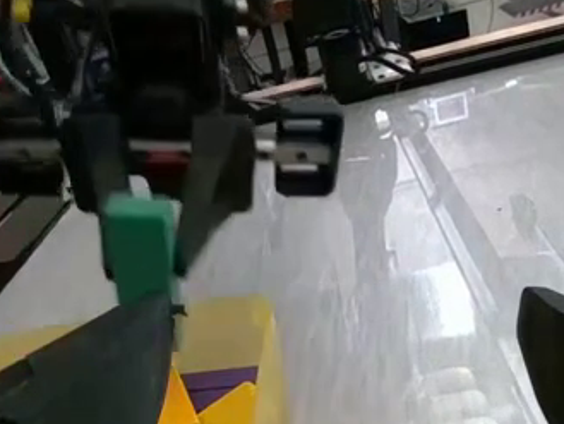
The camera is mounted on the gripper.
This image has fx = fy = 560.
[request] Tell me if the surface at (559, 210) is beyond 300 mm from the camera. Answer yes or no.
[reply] Yes
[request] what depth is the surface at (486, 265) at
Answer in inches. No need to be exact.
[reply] ~15 in
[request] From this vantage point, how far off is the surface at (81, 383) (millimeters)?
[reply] ~71 mm
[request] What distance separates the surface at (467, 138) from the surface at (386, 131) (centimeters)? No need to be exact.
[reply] ~10 cm
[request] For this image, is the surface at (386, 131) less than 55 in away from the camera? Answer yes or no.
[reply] Yes
